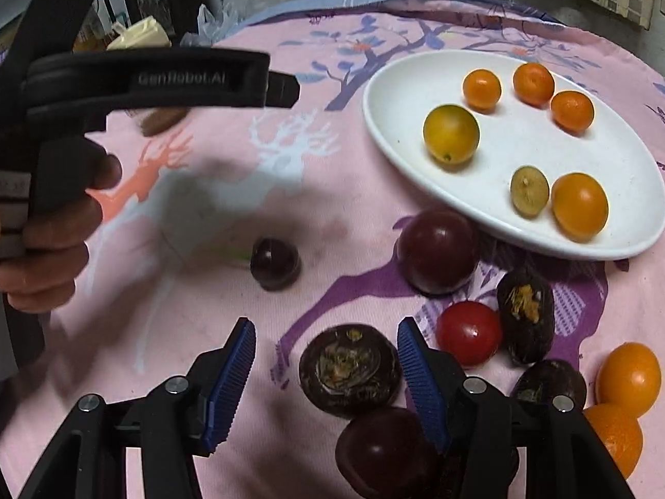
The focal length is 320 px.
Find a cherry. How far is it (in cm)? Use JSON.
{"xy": [274, 262], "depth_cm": 15.3}
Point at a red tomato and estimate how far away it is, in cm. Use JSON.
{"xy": [469, 332], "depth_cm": 11.7}
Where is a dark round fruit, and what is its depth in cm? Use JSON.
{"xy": [349, 370], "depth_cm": 11.6}
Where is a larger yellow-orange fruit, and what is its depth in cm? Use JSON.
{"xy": [450, 134], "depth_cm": 17.5}
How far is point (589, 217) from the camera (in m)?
0.130
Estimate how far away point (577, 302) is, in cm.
13.2
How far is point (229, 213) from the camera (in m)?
0.207
